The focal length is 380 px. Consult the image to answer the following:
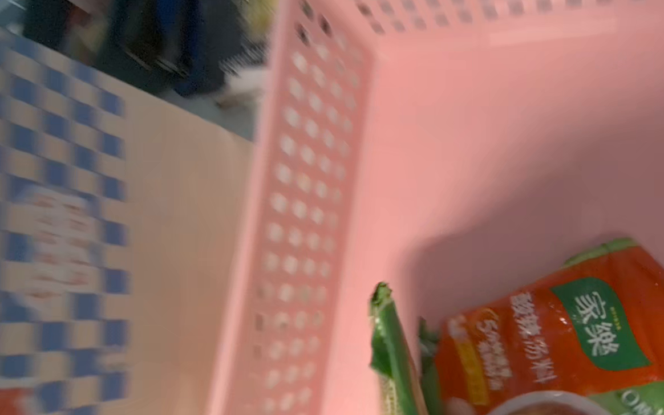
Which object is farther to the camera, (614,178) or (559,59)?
(559,59)

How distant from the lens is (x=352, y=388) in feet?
0.785

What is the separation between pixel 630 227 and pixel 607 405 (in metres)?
0.082

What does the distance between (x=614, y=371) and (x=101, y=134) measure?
0.276 meters

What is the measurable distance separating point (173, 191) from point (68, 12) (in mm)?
289

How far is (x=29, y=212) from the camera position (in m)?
0.212

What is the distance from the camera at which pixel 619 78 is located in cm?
17.7

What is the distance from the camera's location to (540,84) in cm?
20.2

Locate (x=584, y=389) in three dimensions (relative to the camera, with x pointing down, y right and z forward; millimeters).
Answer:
(68, 101, 131)

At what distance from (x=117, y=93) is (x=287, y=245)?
0.125 meters

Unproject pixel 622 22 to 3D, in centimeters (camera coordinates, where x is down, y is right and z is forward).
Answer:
(-9.2, 15.3, 18.1)

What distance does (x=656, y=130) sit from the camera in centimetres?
16.1

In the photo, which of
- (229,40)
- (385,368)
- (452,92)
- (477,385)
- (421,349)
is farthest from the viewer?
(229,40)

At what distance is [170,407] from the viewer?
9.41 inches

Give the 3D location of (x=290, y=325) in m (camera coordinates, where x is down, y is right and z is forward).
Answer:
(0.065, -0.022, 0.232)

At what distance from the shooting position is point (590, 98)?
0.601 ft

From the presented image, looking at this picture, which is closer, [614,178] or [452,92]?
[614,178]

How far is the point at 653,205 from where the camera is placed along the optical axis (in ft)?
0.512

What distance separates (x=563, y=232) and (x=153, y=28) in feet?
1.166

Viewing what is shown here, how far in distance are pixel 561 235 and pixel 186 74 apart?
0.338 meters

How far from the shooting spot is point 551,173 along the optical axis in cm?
18.8

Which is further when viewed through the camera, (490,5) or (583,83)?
(490,5)

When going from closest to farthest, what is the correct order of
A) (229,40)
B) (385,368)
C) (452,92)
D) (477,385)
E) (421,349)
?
(385,368), (477,385), (421,349), (452,92), (229,40)
